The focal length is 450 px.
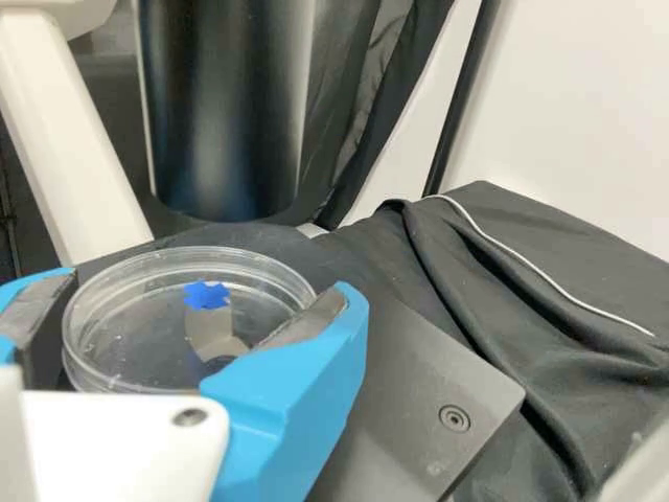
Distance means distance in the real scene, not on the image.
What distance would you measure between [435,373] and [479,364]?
0.02 meters

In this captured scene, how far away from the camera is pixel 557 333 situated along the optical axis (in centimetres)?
53.3

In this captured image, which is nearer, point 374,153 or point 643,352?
point 643,352

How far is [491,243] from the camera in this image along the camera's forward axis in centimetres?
65.6

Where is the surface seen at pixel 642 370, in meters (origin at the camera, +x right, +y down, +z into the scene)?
(0.311, 0.123, 0.473)

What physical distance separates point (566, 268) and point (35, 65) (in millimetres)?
620

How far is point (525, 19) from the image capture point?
0.76m

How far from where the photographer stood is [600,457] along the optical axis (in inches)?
15.81

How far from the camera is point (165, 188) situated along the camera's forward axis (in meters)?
0.14

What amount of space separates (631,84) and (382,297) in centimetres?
65.7

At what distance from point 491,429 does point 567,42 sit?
739mm

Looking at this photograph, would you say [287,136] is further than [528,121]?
No

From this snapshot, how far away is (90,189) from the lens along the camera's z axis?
0.25 metres

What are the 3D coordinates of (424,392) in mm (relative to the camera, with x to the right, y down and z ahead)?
(37, 61, 196)

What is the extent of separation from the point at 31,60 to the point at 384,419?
0.852ft

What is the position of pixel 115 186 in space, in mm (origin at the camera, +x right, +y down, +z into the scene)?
(-127, -36, 261)

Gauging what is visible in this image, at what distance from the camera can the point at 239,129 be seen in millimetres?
123

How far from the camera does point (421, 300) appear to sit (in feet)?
1.83

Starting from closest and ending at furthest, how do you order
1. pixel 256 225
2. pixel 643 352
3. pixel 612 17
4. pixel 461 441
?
pixel 461 441
pixel 256 225
pixel 643 352
pixel 612 17

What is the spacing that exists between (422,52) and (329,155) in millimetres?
306

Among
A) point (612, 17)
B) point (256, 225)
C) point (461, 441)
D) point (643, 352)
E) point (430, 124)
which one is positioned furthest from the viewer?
point (430, 124)

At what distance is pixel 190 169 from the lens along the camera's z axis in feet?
0.42
